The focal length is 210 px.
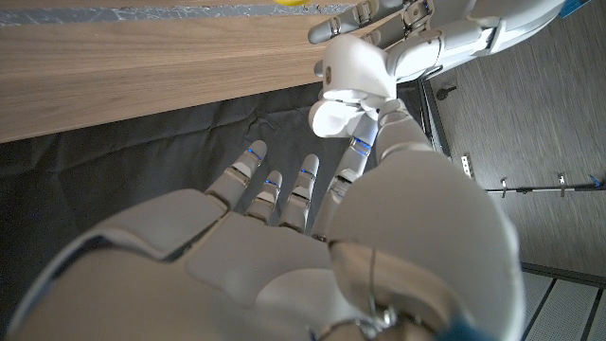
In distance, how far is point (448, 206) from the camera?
0.052 m

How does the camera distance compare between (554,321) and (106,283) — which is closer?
(106,283)

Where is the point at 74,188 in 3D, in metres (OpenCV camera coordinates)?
(-0.423, 0.019, 0.383)

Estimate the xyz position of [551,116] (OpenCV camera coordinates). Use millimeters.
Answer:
(1498, -343, 1289)

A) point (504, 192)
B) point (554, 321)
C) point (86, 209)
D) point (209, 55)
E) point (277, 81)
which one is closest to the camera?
point (209, 55)

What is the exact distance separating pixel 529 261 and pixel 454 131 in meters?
1.095

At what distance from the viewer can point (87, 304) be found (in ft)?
0.156

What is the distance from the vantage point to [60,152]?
1.240 ft

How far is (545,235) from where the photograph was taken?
150.3 cm

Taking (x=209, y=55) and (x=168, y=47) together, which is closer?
(x=168, y=47)

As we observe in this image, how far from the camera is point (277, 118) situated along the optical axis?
58.5 cm

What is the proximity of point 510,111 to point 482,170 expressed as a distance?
1.465 ft

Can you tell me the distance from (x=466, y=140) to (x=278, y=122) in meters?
1.769

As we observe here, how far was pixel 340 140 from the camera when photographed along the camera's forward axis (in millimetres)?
697

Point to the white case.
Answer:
(343, 107)

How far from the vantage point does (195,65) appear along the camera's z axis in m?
0.341

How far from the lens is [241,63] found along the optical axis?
387mm

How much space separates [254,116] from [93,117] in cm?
30.3
